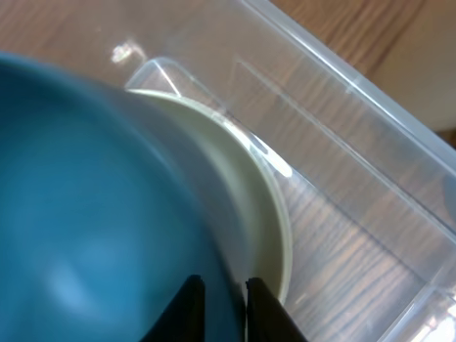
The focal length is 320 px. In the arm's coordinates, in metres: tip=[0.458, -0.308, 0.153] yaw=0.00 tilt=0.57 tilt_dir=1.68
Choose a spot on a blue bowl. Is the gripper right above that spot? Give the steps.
Blue bowl: pixel (62, 238)
Where the gripper would land: (238, 241)
Error right in the image ≈ -0.060 m
Error up in the image ≈ 0.013 m
Image right, in the arm's axes = (cos(yaw), sin(yaw)) = (cos(0.00), sin(0.00)) = (1.000, 0.000)
Image up, in the arm's axes = (-sin(yaw), cos(yaw)) = (0.000, 1.000)
Move = error right * image right + error up * image up = -0.060 * (1.000, 0.000) + 0.013 * (0.000, 1.000) = (-0.060, 0.013) m
New position = tip + move = (0.458, -0.308) + (-0.060, 0.013) = (0.398, -0.295) m
Length of the move = sqrt((-0.060)^2 + 0.013^2) = 0.061 m
Lined up (within 0.02 m)? 0.061 >= 0.02, so no
